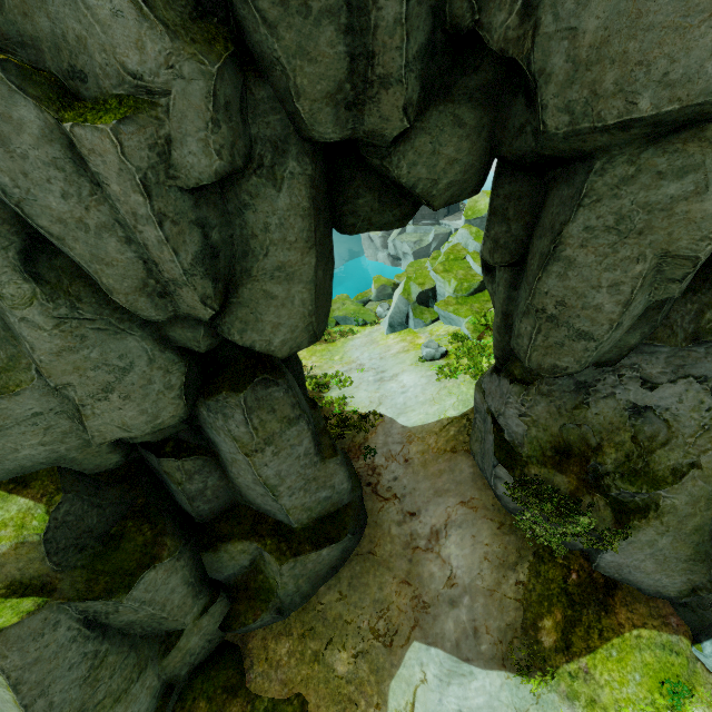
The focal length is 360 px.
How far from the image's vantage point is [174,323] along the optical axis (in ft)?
20.3

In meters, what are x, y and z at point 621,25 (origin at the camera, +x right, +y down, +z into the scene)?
(2.43, -3.03, 3.25)

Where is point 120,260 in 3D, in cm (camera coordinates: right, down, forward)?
(-325, -131, 491)

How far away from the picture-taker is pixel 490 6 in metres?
3.76

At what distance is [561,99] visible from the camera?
3.88 meters

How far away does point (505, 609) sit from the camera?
9055mm

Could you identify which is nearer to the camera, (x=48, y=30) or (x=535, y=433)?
(x=48, y=30)

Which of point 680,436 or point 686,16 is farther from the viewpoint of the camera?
point 680,436

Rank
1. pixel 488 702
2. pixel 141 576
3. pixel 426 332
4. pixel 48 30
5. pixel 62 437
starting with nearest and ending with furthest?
1. pixel 48 30
2. pixel 62 437
3. pixel 141 576
4. pixel 488 702
5. pixel 426 332

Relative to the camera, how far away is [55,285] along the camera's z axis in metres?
5.07

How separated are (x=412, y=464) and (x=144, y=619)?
326 inches

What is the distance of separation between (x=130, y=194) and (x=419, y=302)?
18.5 m

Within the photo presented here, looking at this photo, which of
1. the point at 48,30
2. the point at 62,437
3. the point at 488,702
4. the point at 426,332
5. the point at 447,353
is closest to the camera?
the point at 48,30

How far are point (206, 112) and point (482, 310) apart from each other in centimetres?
1627

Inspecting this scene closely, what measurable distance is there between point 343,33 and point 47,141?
3.40m

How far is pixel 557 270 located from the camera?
5441 millimetres

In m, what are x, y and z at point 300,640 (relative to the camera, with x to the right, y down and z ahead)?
(-1.50, 7.73, 9.69)

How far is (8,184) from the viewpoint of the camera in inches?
159

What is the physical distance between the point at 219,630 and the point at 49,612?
4879 millimetres

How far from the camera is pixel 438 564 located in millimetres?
10164

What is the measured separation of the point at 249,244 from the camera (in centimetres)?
555

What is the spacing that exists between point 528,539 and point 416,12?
10319mm

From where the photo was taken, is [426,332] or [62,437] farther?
[426,332]
